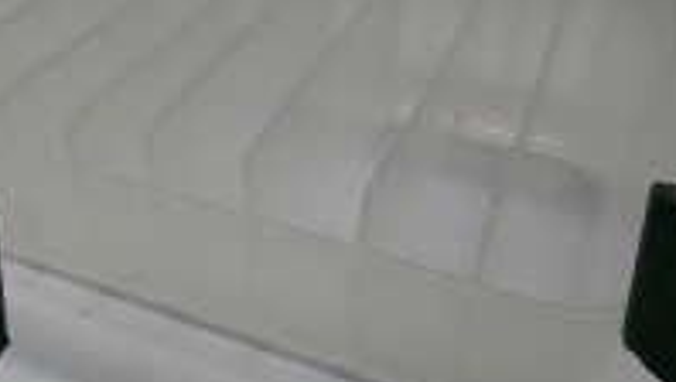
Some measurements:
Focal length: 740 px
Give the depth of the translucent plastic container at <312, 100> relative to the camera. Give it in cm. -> 20.1 cm.
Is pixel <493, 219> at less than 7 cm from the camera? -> No.
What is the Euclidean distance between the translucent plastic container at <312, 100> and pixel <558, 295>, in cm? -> 9.3 cm.
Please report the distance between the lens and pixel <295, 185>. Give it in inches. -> 8.0 in.
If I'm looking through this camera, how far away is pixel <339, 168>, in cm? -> 24.4 cm.
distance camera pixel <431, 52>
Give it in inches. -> 10.8 in.
